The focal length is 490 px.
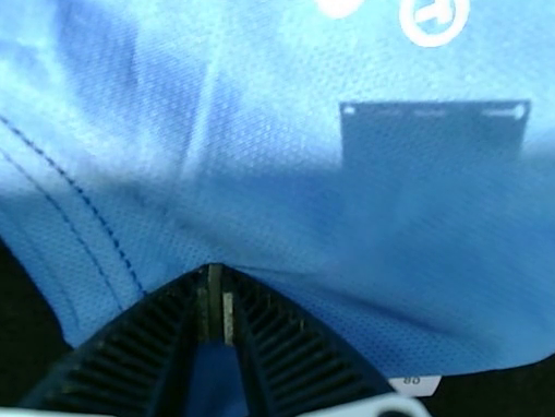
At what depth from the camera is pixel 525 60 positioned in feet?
0.379

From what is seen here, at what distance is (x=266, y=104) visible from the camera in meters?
0.114

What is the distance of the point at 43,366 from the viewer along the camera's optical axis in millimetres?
143

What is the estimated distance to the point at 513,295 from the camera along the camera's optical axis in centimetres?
12.8

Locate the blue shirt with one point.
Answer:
(359, 206)

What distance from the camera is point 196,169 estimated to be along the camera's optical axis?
0.115 m

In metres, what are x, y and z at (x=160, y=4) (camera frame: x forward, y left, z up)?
(0.107, 0.026, 0.045)

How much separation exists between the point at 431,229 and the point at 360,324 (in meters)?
0.030

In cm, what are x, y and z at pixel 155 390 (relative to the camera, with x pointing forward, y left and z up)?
(8.5, 2.1, -3.1)

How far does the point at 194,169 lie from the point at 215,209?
0.035ft

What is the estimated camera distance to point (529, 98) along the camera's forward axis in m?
0.118

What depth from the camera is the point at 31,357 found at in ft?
0.465

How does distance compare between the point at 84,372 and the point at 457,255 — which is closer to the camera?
the point at 84,372

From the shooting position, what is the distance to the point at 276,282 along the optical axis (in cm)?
12.5

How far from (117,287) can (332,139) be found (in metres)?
0.063

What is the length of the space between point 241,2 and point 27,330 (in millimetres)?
104

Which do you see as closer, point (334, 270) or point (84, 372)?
point (84, 372)
